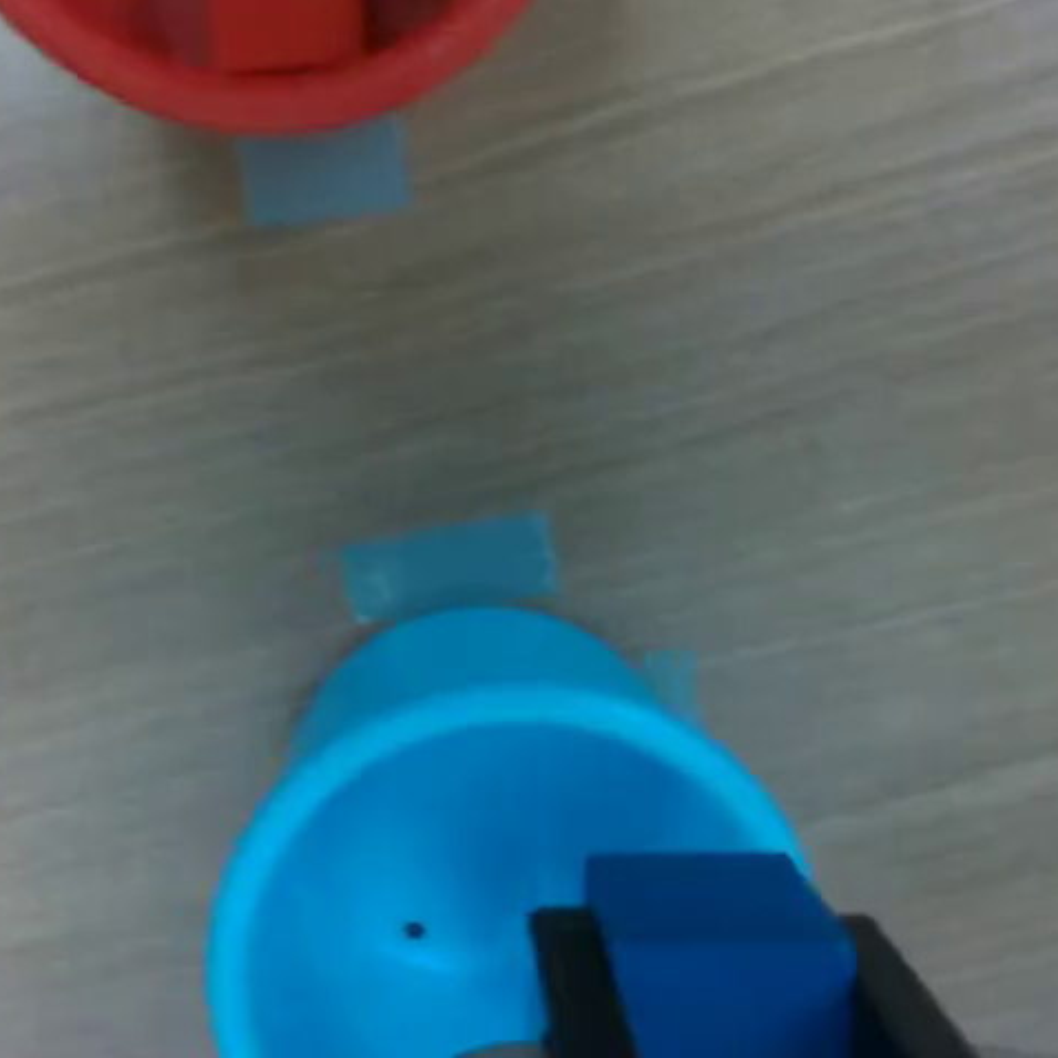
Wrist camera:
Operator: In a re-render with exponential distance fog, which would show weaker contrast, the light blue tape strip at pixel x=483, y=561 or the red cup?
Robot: the light blue tape strip
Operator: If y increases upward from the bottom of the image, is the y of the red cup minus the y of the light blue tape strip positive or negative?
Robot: positive
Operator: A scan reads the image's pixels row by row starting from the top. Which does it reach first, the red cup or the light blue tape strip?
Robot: the red cup
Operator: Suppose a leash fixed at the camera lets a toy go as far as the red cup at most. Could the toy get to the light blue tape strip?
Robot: no
